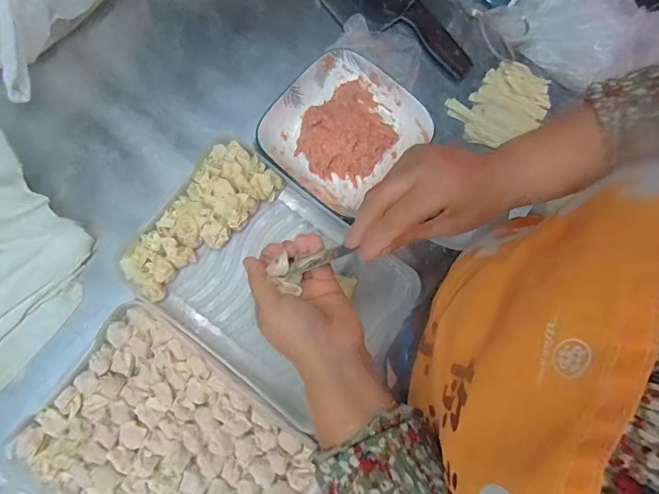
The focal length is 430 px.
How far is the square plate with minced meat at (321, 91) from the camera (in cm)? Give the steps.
Edges: (291, 181), (393, 80)
Physical span ≈ 18.1 cm
Span in pixels = √((393 − 291)² + (181 − 80)²) = 144 px
Depth = focal length × physical span ÷ span in pixels = 430 × 18.1 ÷ 144 = 54.0 cm
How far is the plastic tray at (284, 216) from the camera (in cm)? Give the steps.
Edges: (173, 194), (379, 364)
Physical span ≈ 31.8 cm
Span in pixels = √((379 − 173)² + (364 − 194)²) = 267 px
Depth = focal length × physical span ÷ span in pixels = 430 × 31.8 ÷ 267 = 51.2 cm
